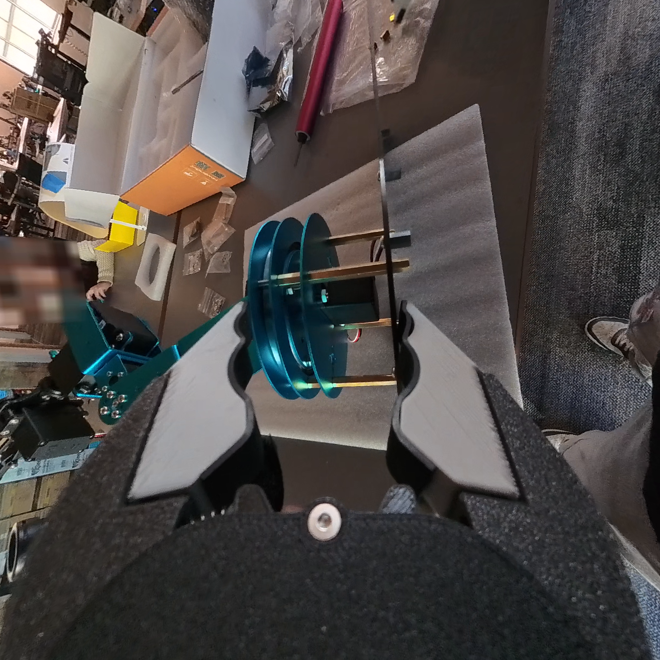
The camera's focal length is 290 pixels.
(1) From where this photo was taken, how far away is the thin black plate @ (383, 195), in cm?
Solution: 14.5
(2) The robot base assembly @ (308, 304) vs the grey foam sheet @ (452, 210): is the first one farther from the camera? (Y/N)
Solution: N
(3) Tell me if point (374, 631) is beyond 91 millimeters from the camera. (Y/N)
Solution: N
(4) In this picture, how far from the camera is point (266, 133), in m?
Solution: 0.426
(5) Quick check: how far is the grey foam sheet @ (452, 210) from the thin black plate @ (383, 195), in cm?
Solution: 12.8
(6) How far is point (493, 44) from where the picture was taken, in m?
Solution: 0.244
